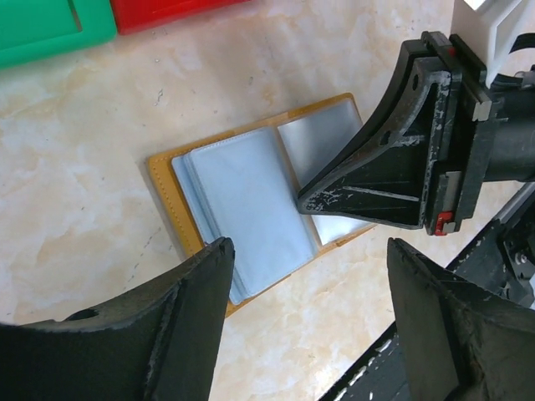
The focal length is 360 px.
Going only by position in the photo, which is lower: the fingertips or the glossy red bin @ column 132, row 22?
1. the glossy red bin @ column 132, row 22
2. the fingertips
2
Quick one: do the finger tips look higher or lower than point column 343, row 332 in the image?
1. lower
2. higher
2
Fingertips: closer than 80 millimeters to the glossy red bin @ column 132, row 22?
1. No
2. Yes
1
